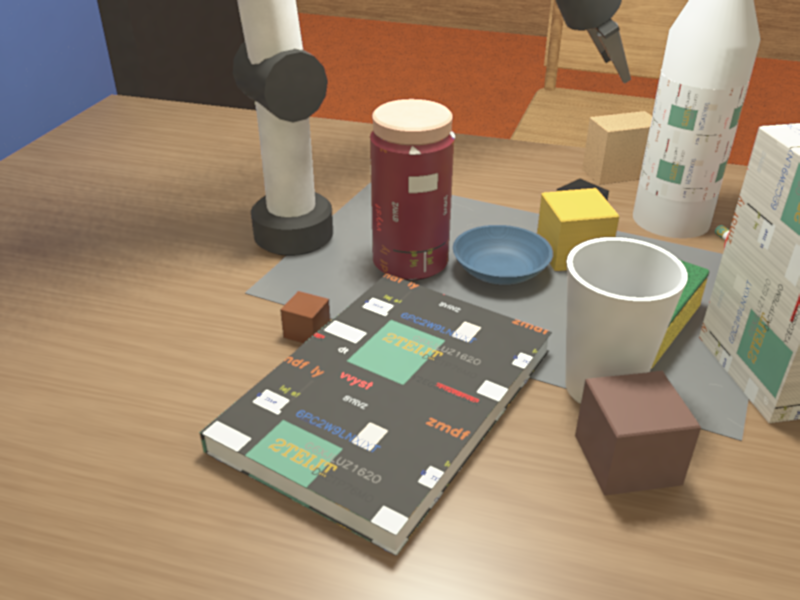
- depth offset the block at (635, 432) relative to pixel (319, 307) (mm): -147
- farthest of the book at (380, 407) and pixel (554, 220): pixel (554, 220)
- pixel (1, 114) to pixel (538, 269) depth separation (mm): 224
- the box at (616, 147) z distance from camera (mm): 824
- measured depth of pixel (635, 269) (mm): 546
